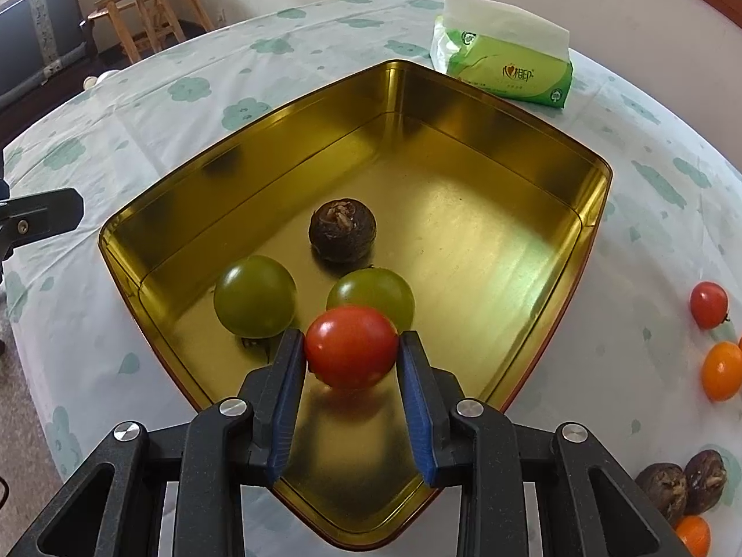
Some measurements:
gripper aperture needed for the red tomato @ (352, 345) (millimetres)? 29 mm
